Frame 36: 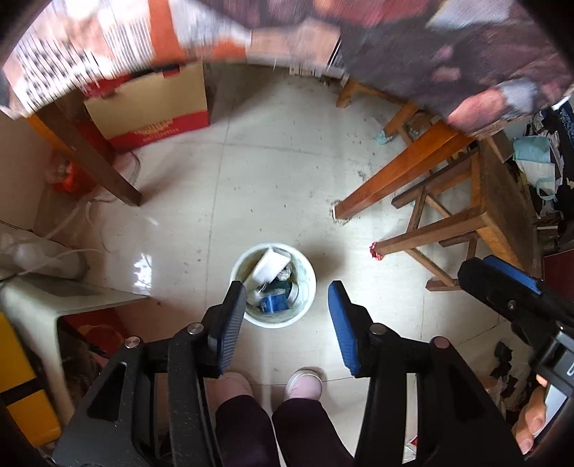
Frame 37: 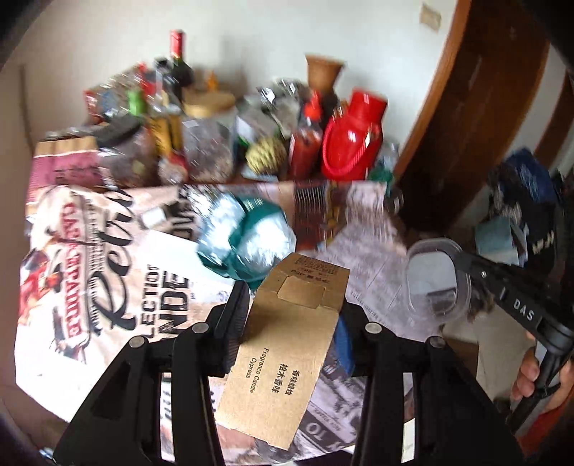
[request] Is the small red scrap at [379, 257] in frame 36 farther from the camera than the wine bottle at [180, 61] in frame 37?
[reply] Yep
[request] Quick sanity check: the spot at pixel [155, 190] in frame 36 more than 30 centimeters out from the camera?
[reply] Yep
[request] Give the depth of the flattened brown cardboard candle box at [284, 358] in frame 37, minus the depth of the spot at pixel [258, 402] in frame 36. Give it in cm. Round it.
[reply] -45 centimeters
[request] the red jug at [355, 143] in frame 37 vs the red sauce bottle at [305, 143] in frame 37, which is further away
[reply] The red sauce bottle
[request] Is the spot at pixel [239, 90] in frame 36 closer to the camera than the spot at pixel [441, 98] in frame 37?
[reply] Yep
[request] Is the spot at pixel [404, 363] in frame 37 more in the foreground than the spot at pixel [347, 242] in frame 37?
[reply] Yep
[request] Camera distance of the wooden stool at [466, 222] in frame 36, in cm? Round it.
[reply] 33 centimeters
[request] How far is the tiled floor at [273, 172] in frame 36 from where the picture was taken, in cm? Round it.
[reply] 70 centimeters
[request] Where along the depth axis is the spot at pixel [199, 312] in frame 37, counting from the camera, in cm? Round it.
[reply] 25 centimeters
